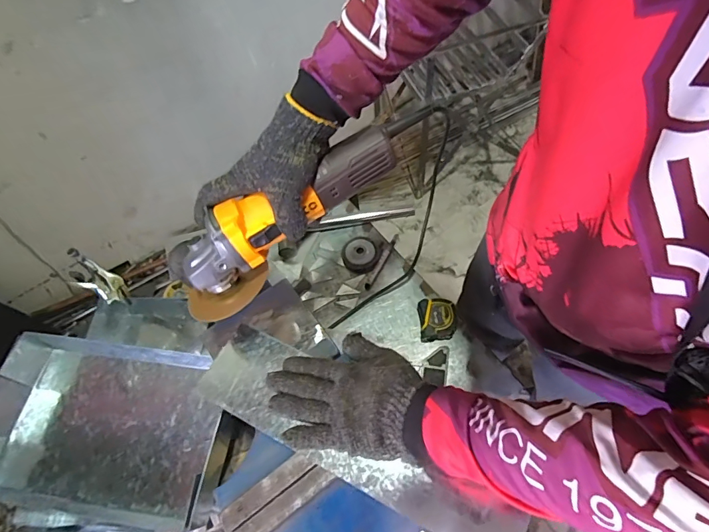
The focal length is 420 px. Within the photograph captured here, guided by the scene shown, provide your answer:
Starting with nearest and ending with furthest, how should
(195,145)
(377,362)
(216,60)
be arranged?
(377,362), (216,60), (195,145)

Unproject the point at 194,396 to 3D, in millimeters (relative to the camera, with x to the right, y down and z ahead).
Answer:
(-259, 213, 697)

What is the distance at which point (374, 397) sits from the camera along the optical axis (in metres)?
0.432

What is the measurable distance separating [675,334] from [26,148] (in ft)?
4.436

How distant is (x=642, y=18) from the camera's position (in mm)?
199

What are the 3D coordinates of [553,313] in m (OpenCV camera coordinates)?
(0.183, 0.044, 0.378)

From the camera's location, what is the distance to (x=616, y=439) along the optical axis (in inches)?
9.65

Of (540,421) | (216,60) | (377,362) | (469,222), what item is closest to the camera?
(540,421)

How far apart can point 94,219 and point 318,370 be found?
3.826 ft

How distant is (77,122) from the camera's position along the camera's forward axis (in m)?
1.119

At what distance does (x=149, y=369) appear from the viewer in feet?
2.392

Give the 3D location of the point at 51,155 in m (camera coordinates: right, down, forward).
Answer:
(-0.784, -0.286, 1.133)

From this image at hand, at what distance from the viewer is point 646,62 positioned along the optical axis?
0.207 m

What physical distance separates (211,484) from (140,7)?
1.055 metres

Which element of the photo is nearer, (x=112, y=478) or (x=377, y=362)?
(x=377, y=362)

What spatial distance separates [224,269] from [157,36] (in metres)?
0.936

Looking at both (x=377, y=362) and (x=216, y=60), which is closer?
(x=377, y=362)

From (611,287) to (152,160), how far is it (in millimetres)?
1336

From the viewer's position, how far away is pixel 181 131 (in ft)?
4.256

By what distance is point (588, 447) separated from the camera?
0.255 meters

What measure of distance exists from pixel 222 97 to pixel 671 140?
131.7 cm

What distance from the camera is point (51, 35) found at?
970 mm

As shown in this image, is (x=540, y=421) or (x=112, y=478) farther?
(x=112, y=478)
